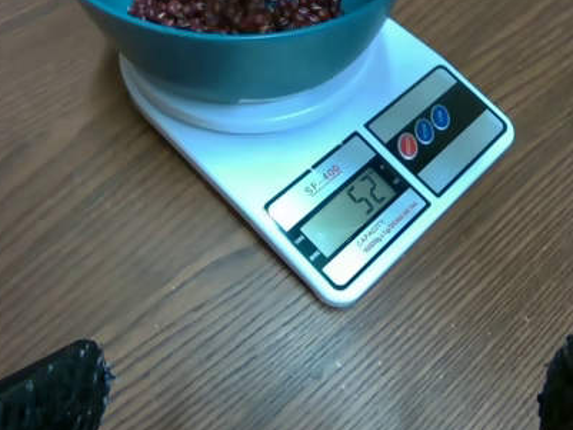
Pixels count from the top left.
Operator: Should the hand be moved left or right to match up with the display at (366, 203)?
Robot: It's right for the display at (366, 203).
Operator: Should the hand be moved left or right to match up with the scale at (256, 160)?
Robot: It's left for the scale at (256, 160).
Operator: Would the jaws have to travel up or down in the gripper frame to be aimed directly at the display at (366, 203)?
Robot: Move down.
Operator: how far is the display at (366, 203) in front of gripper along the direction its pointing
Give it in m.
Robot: 0.139 m from the fingertips.
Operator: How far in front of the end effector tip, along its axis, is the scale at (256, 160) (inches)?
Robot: About 5.9 in along the axis.
